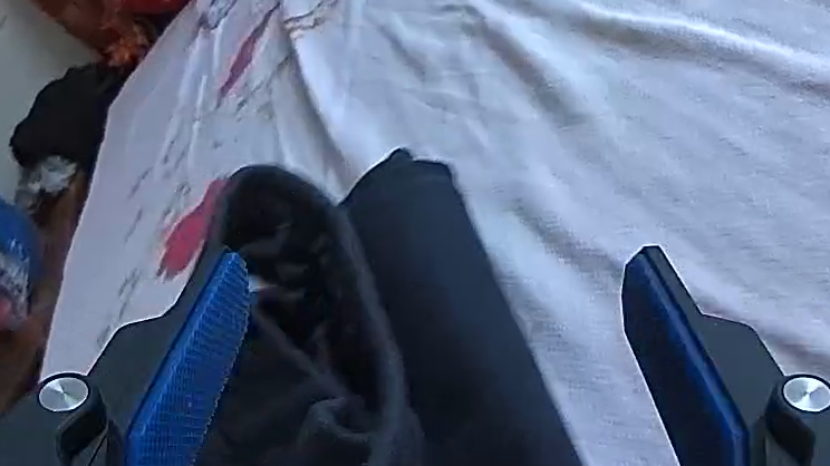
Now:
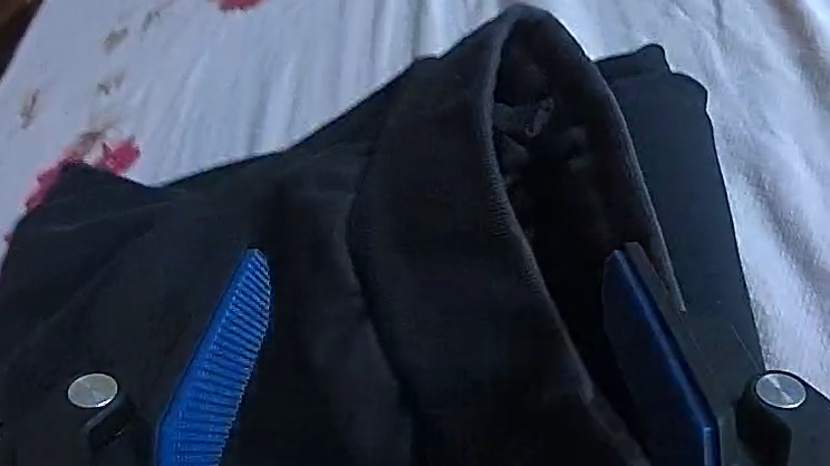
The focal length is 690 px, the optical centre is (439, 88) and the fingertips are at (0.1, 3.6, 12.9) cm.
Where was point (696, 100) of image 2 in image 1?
[438, 178]
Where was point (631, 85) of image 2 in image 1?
[380, 186]
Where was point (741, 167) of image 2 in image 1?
[509, 207]
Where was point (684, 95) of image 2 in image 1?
[423, 178]
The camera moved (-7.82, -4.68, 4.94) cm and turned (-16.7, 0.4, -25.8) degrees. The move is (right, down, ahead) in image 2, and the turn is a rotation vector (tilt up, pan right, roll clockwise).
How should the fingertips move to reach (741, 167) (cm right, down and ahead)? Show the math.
In image 1: (509, 207)
Lens distortion: too large to triangulate
Depth by eye ≈ 20.5 cm
Right of the camera ≈ 9.7 cm
Down from the camera ≈ 2.6 cm
From the fingertips = (right, down, depth) - fingertips = (9.7, 2.6, 20.5) - (0.1, 3.6, 12.9) = (9.6, -1.0, 7.6) cm
Between the fingers? no
